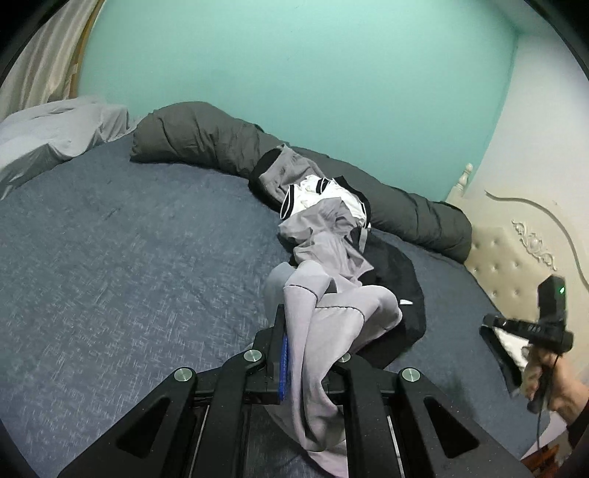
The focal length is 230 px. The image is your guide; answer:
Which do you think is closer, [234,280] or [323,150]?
[234,280]

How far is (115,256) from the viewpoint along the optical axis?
0.34 metres

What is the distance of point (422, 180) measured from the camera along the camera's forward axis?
1.24 metres

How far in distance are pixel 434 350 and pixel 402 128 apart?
1157 millimetres

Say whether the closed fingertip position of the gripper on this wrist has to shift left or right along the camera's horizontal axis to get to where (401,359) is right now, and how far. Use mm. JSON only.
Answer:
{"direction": "right", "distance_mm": 239}

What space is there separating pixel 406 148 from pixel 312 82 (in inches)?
25.74

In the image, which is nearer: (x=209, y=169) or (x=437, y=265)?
(x=209, y=169)

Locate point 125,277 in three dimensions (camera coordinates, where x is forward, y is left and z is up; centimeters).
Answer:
(32.6, 30.6, -4.4)

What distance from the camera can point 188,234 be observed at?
496 mm

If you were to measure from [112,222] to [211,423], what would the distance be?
55.1 centimetres

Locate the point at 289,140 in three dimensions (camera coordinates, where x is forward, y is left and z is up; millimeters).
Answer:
(1106, 33, 597)

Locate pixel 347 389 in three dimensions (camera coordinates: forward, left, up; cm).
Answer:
(6.5, -1.7, -4.6)

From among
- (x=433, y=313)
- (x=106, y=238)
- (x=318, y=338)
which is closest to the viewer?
(x=318, y=338)

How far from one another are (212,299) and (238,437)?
368mm

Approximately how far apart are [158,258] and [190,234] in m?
0.12

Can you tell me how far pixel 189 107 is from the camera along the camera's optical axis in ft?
2.32

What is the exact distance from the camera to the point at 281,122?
105.1cm

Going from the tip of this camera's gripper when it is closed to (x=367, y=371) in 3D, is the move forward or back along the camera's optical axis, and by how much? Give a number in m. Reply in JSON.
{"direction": "back", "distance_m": 0.061}

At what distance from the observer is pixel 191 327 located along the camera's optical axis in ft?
1.05

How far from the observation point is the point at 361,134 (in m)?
1.09

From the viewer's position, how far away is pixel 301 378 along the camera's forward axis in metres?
0.08

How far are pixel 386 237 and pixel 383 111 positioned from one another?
714 mm

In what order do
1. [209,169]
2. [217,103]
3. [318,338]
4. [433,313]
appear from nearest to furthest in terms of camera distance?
[318,338]
[433,313]
[209,169]
[217,103]

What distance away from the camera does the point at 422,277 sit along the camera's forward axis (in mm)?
812

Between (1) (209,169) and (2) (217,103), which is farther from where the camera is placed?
(2) (217,103)

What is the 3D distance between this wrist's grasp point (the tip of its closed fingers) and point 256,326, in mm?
274

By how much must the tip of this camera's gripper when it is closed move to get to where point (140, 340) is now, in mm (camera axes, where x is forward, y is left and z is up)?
(129, 227, -94)
